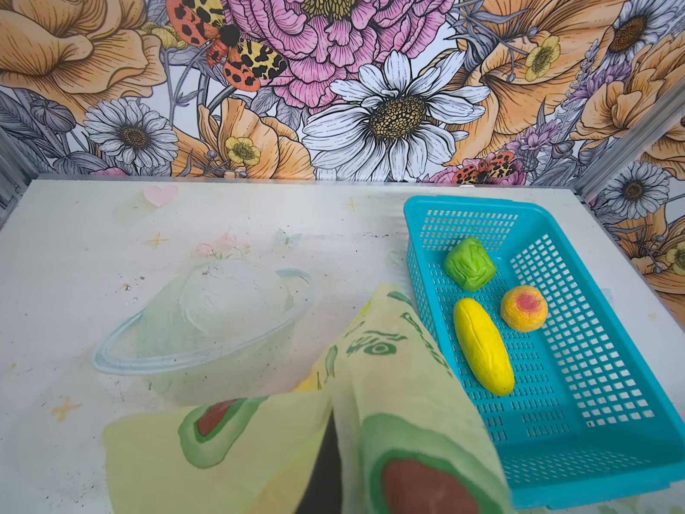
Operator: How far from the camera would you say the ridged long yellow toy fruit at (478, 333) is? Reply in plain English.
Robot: I'd say 15.5 inches.
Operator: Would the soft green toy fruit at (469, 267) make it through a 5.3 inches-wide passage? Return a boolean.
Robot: True
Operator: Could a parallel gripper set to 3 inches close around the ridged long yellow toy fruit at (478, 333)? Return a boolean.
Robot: True
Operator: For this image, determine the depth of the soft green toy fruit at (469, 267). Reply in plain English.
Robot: I'd estimate 18.0 inches.
